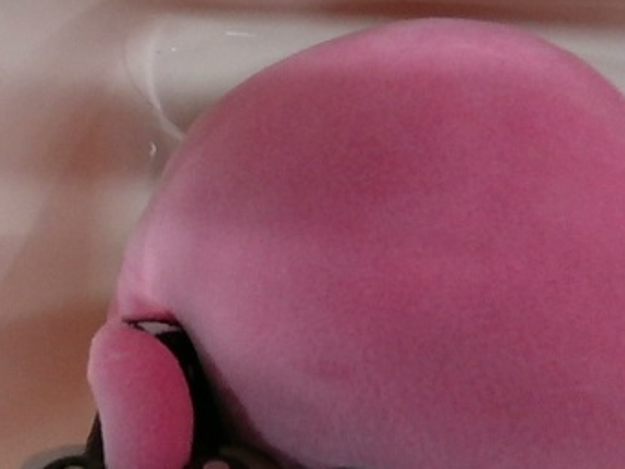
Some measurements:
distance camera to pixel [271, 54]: 23.6 centimetres
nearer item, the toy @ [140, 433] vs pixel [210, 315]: the toy @ [140, 433]
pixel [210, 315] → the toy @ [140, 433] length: 3.0 centimetres
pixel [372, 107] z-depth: 14.4 centimetres
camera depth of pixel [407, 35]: 14.9 centimetres
